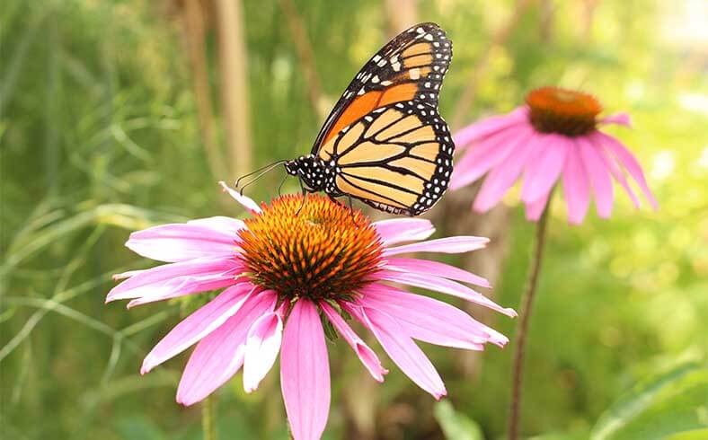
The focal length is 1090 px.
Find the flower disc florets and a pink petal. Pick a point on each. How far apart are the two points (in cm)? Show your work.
Flower disc florets: at (309, 249), depth ≈ 29.5 cm
Pink petal: at (430, 318), depth ≈ 28.2 cm
Gap across the image ≈ 3.6 cm
Depth gap = 29.5 - 28.2 = 1.3 cm
Straight-line distance = √(gap across the image² + depth gap²) = √(3.6² + 1.3²) = 3.8 cm
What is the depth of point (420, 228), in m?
0.326
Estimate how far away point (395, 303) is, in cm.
28.9
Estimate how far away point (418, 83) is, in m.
0.351
